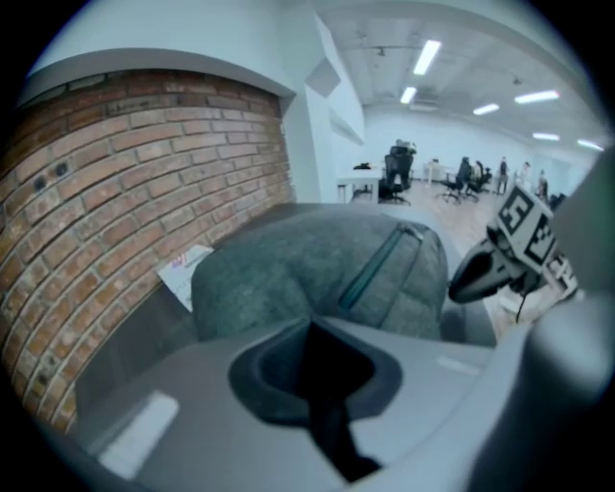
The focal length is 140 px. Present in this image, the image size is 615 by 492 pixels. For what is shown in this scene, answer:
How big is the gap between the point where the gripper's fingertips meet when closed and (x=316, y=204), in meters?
0.674

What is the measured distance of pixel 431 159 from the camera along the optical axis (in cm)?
324.4

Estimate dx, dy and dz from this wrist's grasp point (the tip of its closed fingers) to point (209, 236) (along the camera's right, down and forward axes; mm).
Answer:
(-383, -92, 380)

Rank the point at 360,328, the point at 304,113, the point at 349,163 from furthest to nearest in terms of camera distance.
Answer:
1. the point at 349,163
2. the point at 304,113
3. the point at 360,328

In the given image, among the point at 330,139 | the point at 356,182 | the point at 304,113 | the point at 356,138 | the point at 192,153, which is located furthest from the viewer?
the point at 356,138

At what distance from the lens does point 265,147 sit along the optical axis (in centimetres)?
67.5

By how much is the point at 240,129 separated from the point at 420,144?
5.252 metres

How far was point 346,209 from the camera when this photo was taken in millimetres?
612

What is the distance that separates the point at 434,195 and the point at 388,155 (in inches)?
77.19

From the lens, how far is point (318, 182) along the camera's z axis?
90.1 centimetres

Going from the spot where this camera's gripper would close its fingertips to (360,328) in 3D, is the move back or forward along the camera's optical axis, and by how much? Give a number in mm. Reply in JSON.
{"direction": "back", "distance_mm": 33}

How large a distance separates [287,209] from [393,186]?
7.795ft

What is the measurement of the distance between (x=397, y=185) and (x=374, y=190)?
113.8cm

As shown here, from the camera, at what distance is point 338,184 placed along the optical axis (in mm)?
1497

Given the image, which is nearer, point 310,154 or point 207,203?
point 207,203

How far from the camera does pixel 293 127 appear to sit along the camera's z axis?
746mm

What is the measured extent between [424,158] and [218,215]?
5518 millimetres

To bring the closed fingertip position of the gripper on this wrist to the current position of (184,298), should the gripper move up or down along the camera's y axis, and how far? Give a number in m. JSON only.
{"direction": "down", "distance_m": 0.058}

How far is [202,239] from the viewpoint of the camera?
18.19 inches

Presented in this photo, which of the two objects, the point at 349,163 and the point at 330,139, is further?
the point at 349,163

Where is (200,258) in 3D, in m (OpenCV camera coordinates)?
(-0.317, 0.032, 0.367)

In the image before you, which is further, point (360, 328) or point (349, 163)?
point (349, 163)

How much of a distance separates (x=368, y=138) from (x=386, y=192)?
2.741 m

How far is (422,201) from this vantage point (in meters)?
2.535

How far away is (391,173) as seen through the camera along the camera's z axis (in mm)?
2110

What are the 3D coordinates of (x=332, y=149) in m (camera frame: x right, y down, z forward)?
(0.191, -0.793, 1.035)

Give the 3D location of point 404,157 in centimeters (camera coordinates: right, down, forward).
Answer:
(151.4, -142.7, 182.7)
